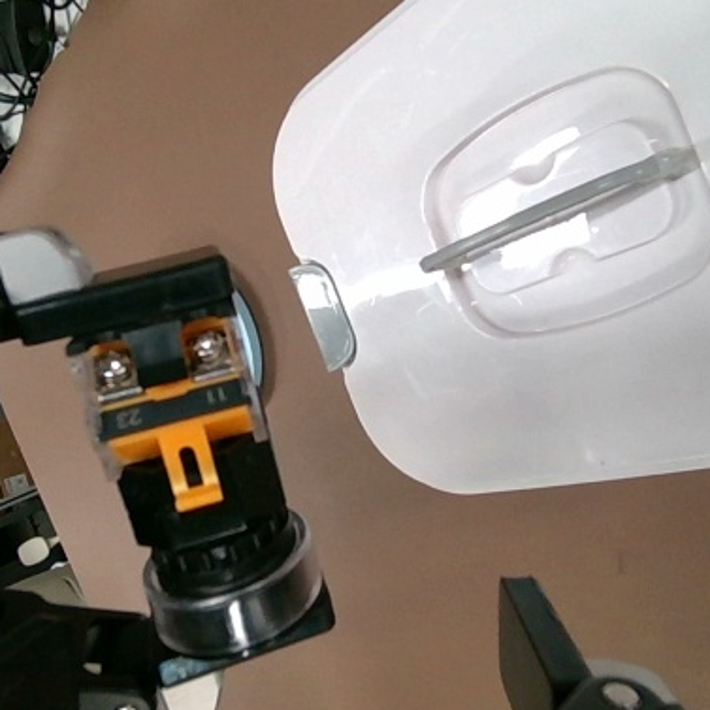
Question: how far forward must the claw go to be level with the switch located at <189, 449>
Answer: 24 millimetres

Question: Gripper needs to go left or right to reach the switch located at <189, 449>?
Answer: left

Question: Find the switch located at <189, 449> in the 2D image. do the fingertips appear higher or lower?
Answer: lower

